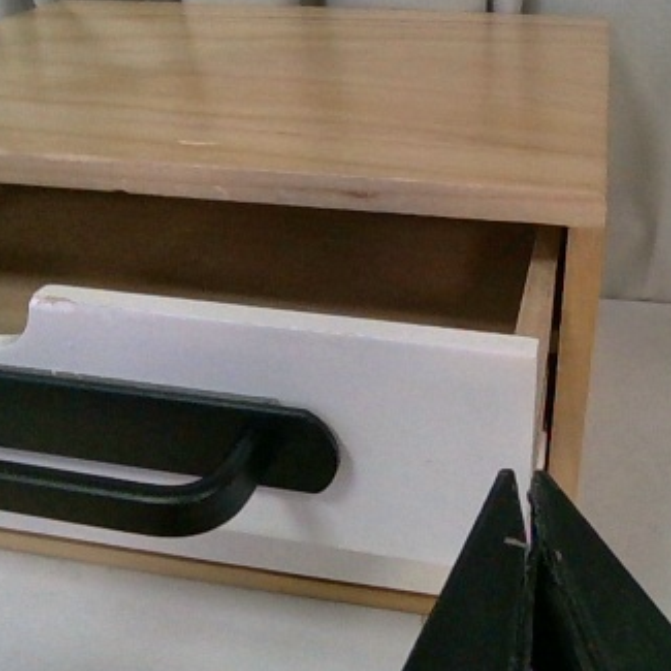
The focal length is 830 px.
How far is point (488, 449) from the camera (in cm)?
21.5
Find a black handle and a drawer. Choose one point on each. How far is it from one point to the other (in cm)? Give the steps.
Black handle: pixel (234, 442), depth ≈ 22.0 cm
Drawer: pixel (358, 349), depth ≈ 20.6 cm
Offset in the image plane ≈ 4.3 cm
Depth offset = 22.0 − 20.6 = 1.4 cm
Total distance = √(offset in the image plane² + depth offset²) = √(4.3² + 1.4²) = 4.5 cm
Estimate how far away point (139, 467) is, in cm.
24.1
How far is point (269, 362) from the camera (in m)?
0.214
